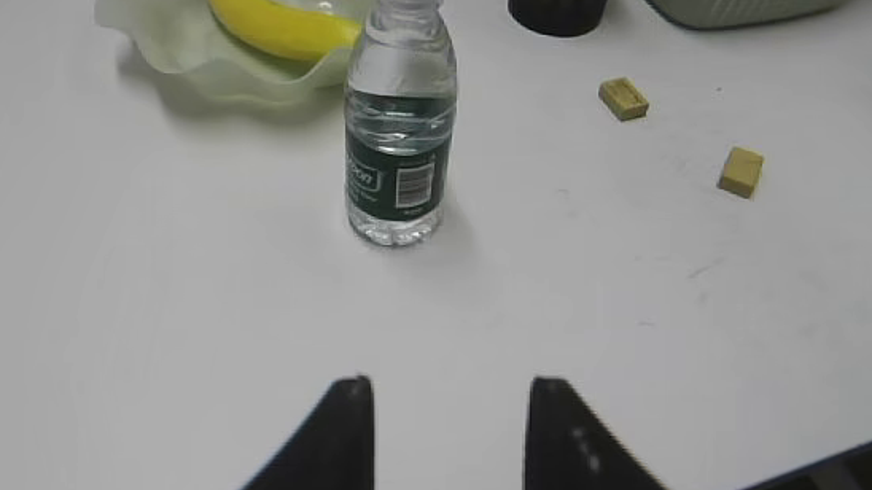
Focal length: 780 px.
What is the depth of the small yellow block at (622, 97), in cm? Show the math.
Physical size ≈ 3.4 cm
Edges: (609, 81), (638, 117)
Size in the image = √((638 - 609)² + (117 - 81)²) = 46 px
Distance from the camera = focal length · physical size / size in the image = 780 · 3.4 / 46 = 57.7 cm
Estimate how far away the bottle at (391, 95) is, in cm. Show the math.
Physical size ≈ 5.5 cm
Edges: (346, 95), (455, 95)
Size in the image = 455 - 346 = 109 px
Distance from the camera = focal length · physical size / size in the image = 780 · 5.5 / 109 = 39.4 cm
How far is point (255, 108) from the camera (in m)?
0.53
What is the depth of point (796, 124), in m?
0.56
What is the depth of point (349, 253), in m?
0.45
